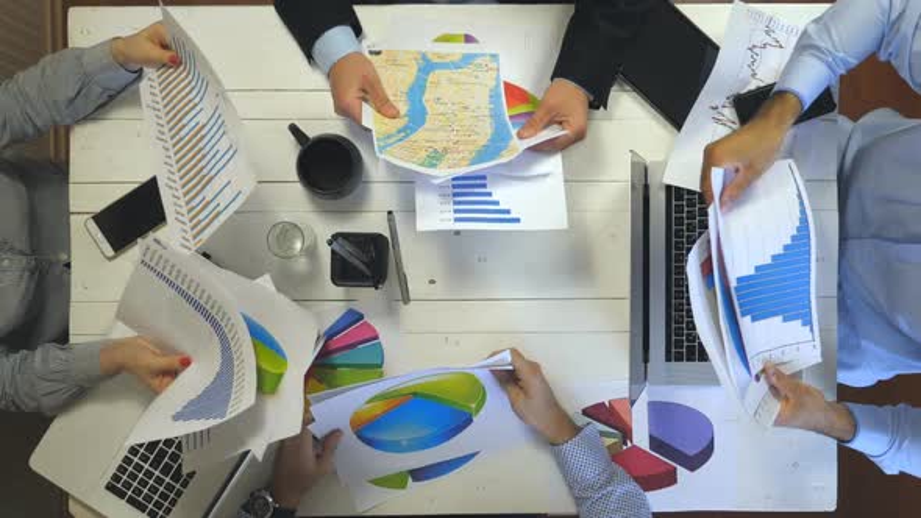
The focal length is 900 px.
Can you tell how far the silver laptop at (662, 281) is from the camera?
1.30 metres

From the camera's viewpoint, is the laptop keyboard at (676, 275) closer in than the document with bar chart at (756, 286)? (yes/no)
No

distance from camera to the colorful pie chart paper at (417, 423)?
1.28 metres

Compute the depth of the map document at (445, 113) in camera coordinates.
1.25 metres

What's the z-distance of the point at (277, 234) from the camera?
1.30 metres

